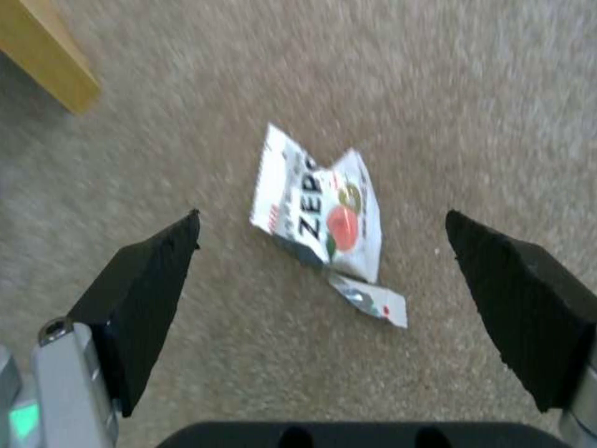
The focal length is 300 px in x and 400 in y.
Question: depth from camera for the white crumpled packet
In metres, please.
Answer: 0.190 m.

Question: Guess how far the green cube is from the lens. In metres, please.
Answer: Not in this picture.

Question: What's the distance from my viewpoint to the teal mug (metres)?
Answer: Not in the image.

